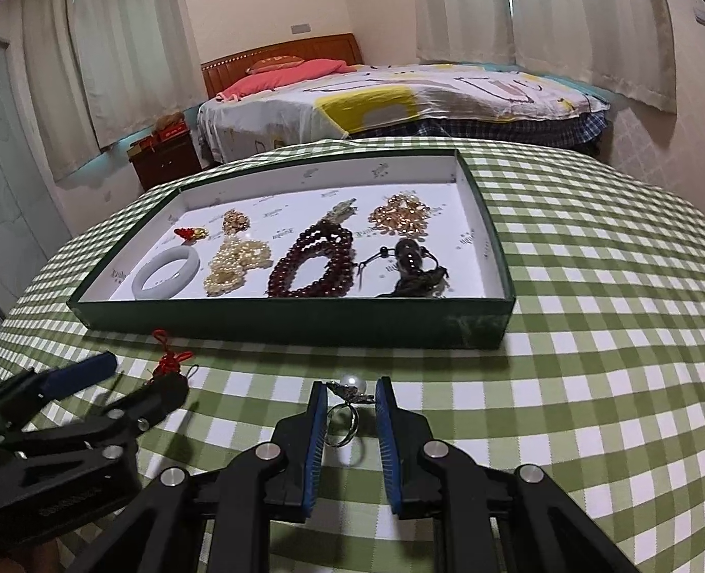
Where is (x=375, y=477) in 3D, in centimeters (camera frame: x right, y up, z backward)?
(0.9, -7.4, -10.7)

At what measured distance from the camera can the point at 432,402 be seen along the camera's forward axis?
0.421 ft

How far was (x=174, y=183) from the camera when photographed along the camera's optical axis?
0.596 metres

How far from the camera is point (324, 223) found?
21.6cm

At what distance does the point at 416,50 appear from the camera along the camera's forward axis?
1726mm

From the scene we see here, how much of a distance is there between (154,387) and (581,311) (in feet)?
0.755

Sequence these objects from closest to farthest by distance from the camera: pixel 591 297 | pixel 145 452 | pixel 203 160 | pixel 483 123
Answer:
pixel 145 452 → pixel 591 297 → pixel 483 123 → pixel 203 160

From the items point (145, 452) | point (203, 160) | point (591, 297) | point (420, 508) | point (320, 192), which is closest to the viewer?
point (420, 508)

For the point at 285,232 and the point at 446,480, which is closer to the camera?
the point at 446,480

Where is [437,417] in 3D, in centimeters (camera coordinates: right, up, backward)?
(3.6, -5.5, -12.3)

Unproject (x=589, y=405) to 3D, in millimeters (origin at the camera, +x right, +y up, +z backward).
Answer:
(111, -53, -108)

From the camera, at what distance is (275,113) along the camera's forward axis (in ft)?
2.170

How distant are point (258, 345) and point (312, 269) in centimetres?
6.7

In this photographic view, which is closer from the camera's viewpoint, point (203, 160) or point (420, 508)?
point (420, 508)

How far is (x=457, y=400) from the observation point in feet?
0.417

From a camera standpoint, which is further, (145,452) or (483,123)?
(483,123)

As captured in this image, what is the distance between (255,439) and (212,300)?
7.1 centimetres

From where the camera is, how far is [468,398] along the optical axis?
12.6 cm

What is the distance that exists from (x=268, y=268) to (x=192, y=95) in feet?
7.875

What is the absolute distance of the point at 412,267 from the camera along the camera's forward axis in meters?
0.179

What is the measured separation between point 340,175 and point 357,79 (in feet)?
2.501

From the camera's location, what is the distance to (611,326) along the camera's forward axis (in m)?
0.138

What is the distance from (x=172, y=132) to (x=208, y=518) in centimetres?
231.8
